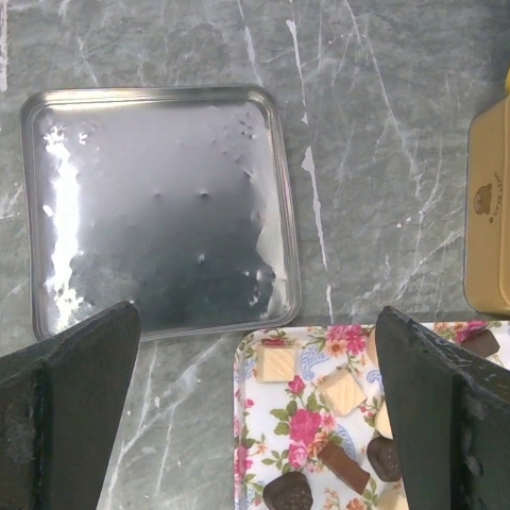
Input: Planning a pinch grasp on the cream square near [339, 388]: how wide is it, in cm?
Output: 2.6 centimetres
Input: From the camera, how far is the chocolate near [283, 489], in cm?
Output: 32.4 centimetres
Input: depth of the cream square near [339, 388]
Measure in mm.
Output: 339 millimetres
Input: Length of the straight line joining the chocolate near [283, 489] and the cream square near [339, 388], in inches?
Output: 3.2 inches
